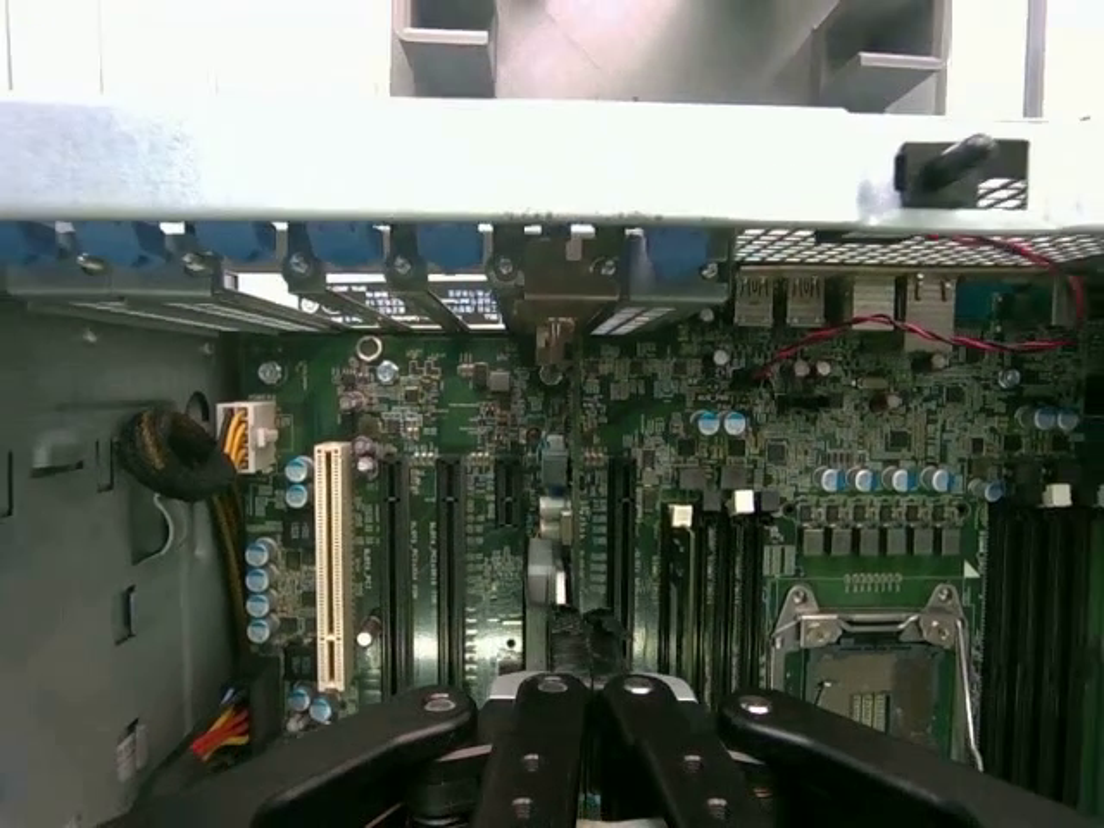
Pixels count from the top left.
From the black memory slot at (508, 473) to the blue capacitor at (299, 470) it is seven centimetres.
